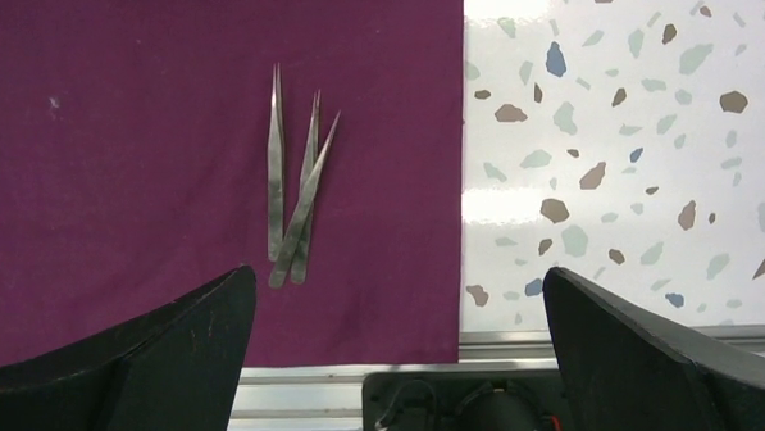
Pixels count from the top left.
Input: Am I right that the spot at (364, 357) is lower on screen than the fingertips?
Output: yes
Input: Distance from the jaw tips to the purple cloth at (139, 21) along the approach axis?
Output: 8.3 inches
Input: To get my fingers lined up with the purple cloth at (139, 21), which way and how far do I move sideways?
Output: 6.4 inches to the left
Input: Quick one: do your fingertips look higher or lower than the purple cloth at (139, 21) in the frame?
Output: lower
